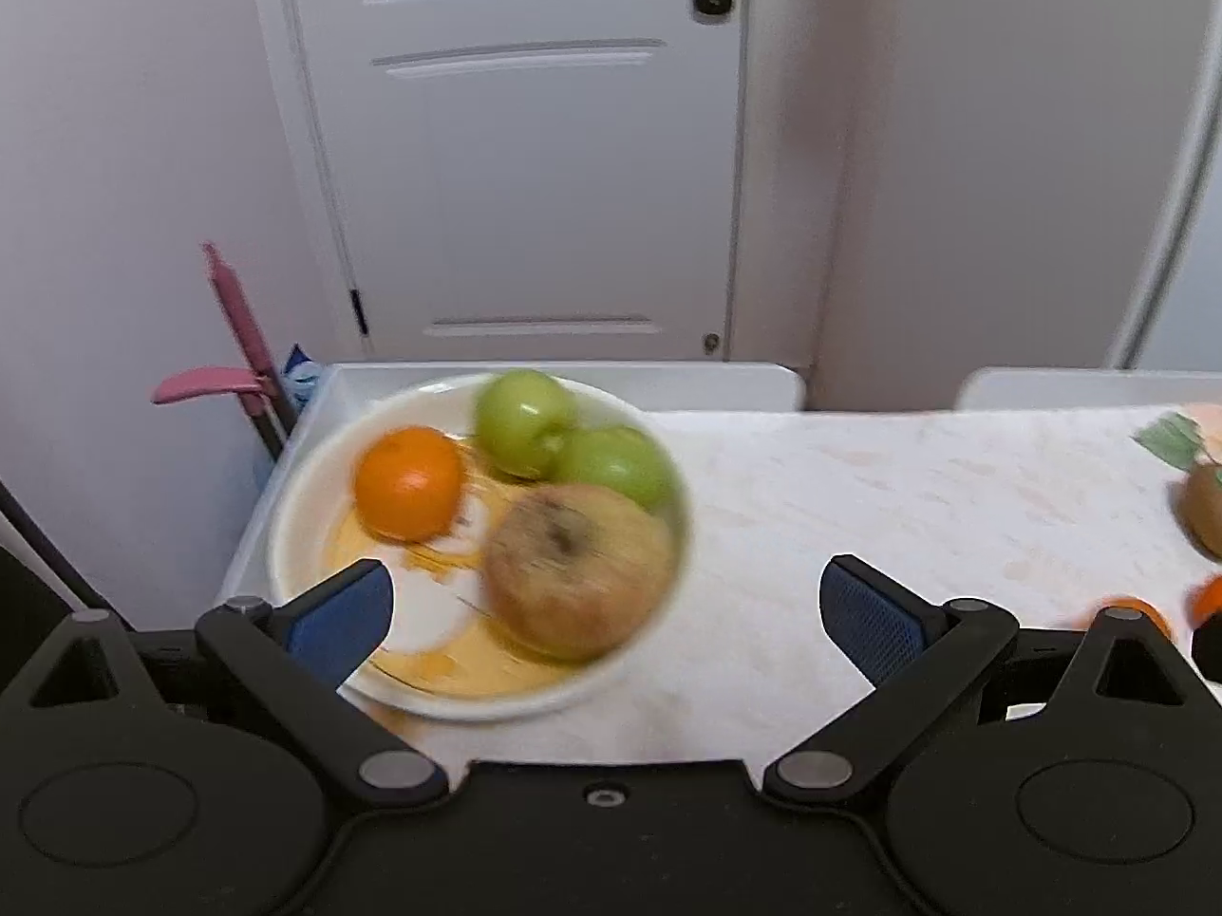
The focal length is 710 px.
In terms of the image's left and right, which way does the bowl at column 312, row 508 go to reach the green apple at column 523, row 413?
right
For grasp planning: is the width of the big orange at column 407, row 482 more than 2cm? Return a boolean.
true
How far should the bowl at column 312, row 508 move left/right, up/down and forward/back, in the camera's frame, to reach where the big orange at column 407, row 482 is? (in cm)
5.4 to the right, 1.5 up, 1.3 back
